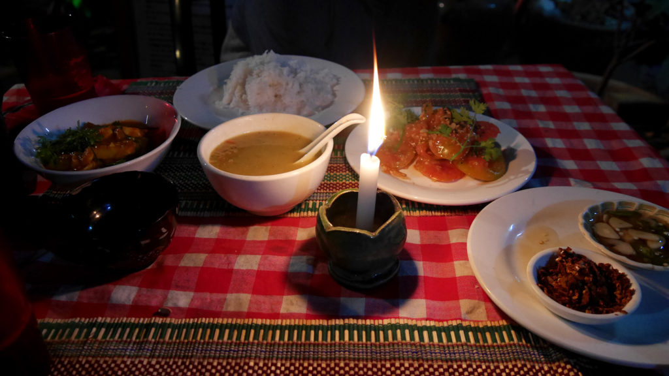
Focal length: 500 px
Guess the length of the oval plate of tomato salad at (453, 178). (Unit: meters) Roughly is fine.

approx. 0.21 m

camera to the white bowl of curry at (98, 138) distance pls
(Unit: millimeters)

approx. 525 mm

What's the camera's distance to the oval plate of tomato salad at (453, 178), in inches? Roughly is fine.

approx. 22 in

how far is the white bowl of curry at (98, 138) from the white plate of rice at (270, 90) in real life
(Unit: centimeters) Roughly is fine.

approx. 22 cm

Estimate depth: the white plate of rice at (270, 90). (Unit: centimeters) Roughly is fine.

approx. 65 cm

